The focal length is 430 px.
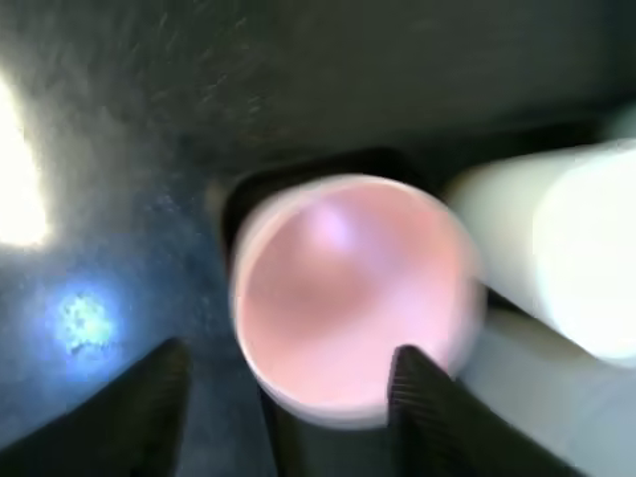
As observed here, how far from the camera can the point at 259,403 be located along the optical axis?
0.235 meters

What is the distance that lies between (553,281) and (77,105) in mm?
219

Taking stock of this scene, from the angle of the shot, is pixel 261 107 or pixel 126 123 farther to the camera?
pixel 261 107

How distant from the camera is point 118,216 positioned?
0.652ft

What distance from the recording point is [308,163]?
0.754 ft

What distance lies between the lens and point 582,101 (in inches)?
11.10

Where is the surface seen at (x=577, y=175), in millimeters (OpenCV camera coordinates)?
(102, -25, 183)

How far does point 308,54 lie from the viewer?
0.224 meters

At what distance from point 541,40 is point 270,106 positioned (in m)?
0.172

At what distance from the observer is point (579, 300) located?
0.187 metres

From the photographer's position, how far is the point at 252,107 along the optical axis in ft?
0.712

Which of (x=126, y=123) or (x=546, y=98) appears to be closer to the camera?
(x=126, y=123)

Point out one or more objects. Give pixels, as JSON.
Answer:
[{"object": "pink cup", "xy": [351, 292]}]

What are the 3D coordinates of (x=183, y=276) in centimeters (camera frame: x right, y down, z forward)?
(-6.9, 1.9, 21.3)

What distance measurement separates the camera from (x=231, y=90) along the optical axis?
0.212 meters

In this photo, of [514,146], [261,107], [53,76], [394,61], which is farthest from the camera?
[514,146]

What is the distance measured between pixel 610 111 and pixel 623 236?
0.440ft

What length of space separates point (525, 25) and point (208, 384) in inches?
10.84
